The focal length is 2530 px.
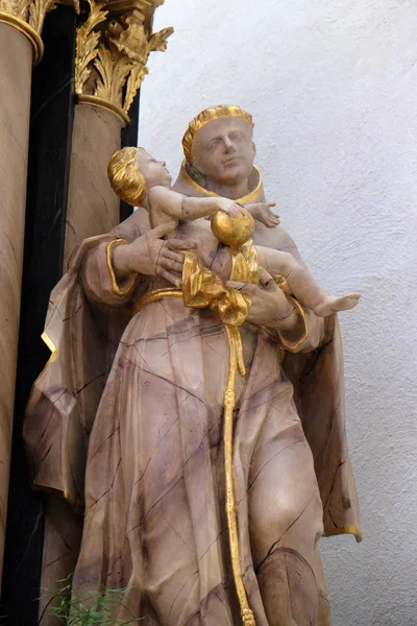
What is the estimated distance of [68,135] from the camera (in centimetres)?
804

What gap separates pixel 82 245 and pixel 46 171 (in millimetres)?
627

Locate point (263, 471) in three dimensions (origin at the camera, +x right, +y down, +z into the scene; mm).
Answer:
(147, 424, 6802)

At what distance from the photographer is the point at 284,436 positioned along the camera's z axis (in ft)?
22.8

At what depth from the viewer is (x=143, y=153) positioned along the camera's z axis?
24.3 ft

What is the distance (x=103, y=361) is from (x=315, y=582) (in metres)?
1.15

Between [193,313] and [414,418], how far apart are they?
6.24 feet

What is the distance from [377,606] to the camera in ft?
28.1

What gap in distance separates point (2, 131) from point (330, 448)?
52.6 inches

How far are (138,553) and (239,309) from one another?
0.76m

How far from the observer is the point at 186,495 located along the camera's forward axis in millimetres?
6681

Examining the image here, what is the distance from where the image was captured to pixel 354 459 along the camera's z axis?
9.01m

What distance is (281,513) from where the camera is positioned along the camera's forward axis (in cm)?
669

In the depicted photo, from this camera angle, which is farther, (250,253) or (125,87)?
(125,87)

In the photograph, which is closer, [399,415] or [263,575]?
[263,575]

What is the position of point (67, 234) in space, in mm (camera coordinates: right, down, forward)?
(-439, -245, 7867)

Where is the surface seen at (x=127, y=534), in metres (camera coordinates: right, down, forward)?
(-0.21, 0.59, 6.70)

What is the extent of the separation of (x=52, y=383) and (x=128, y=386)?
28 cm

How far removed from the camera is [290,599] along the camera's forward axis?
21.6ft

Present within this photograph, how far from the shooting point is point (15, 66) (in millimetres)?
7633

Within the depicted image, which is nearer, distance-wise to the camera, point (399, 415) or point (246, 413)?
point (246, 413)
